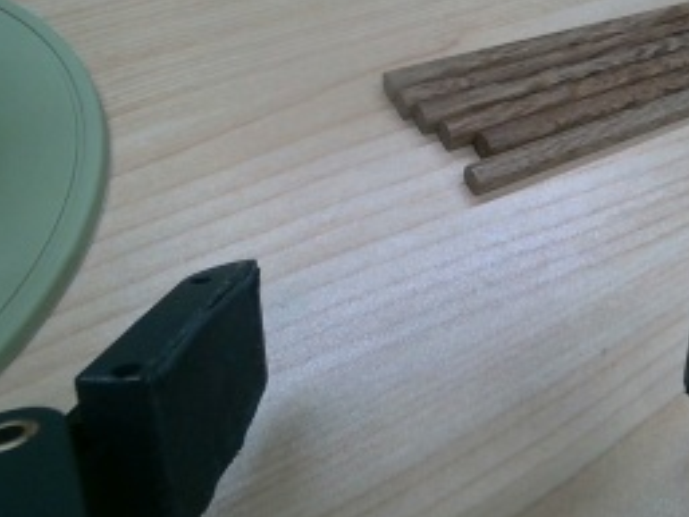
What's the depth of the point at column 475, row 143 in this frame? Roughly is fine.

15 cm.

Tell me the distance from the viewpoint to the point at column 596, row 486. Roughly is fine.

10 cm.

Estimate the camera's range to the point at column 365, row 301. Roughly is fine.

13 cm.

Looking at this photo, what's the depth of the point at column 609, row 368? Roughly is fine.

12 cm.

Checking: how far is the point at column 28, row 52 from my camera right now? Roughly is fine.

16 cm.

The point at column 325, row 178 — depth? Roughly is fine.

14 cm.

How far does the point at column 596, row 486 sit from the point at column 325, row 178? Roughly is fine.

9 cm.

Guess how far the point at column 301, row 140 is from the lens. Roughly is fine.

15 cm.

